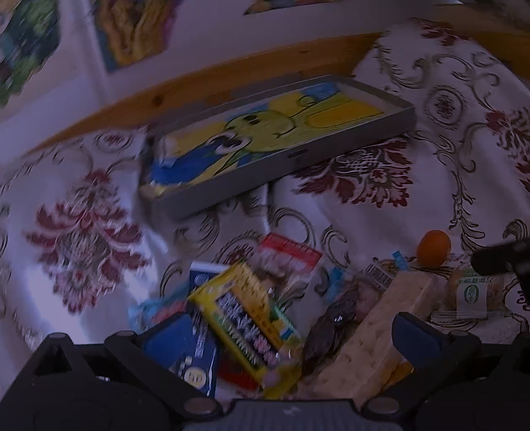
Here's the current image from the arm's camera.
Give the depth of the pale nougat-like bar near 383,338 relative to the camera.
7.4 in
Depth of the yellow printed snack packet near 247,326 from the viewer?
9.2 in
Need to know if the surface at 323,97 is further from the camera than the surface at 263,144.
yes
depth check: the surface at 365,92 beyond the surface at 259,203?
yes
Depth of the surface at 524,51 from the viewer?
14.7 in
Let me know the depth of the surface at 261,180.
14.5 in
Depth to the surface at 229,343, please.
8.9 in
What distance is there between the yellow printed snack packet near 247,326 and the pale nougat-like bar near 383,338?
4.1 in
